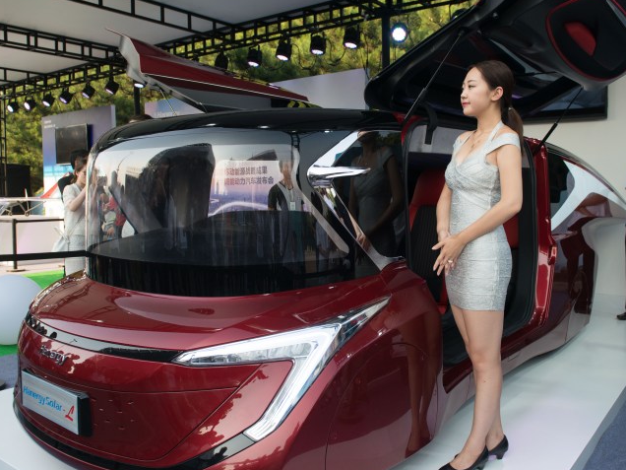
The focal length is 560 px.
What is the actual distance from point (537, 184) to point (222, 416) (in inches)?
80.0

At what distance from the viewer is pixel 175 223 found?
1.82 m

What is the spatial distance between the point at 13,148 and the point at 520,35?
29545 mm

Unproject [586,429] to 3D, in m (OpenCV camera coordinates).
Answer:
(1.22, 0.87, 2.46)

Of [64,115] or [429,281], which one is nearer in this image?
[429,281]

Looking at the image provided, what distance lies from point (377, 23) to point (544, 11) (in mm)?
14818

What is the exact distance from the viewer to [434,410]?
6.53 ft

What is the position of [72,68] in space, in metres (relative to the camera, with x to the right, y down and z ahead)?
(-6.42, -4.45, 15.30)

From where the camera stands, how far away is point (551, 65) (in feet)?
7.46

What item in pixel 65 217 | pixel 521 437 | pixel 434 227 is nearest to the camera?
pixel 521 437

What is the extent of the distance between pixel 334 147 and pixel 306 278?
438 mm

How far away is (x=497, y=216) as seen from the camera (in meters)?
1.87

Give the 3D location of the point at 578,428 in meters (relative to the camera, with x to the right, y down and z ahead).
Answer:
(1.19, 0.87, 2.47)

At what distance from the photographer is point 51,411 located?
1.83 m

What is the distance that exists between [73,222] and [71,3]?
6.82m

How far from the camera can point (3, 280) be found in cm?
445

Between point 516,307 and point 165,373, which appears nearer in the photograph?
point 165,373

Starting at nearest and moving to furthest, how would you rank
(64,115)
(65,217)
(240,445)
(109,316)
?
(240,445) < (109,316) < (65,217) < (64,115)

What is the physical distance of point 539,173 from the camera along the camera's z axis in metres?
2.81

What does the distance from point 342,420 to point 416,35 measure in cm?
1437

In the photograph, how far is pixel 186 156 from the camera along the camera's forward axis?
5.94ft

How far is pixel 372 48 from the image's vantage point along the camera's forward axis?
630 inches

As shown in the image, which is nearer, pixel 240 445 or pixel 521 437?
pixel 240 445
